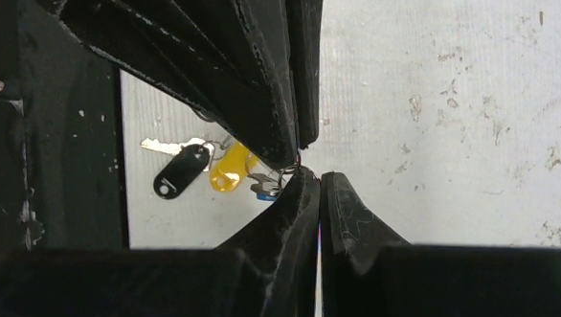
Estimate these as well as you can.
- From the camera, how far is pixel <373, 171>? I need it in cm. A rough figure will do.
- 33 cm.
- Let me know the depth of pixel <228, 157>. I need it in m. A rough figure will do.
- 0.32 m.
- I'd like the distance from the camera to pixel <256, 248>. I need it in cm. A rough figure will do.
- 8 cm.
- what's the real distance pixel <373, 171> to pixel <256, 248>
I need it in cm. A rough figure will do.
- 26 cm.
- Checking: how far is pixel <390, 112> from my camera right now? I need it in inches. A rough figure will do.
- 13 in.
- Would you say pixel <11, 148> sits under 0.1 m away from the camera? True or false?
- False.
